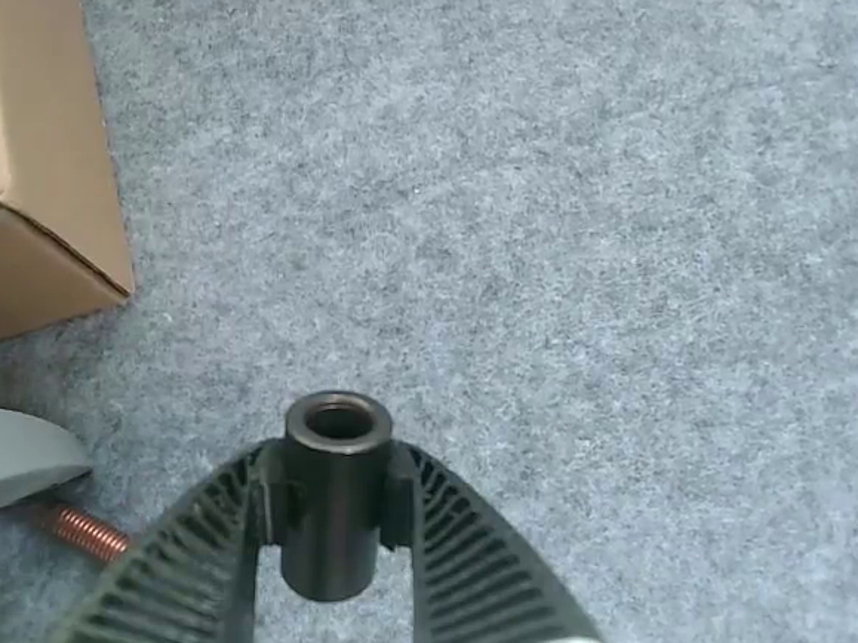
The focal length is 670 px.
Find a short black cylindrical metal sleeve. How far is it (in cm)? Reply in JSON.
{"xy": [337, 443], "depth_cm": 11.5}
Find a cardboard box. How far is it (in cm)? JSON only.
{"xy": [40, 262], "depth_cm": 16.8}
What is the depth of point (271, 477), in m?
0.117
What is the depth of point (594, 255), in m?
0.205
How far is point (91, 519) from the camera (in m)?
0.187
